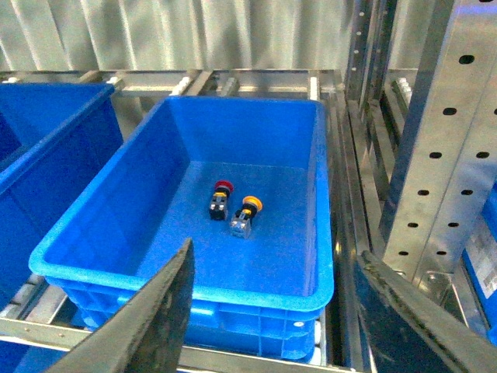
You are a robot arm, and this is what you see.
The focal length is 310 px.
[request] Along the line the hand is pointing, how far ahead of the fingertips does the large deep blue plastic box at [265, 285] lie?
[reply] About 10.6 in.
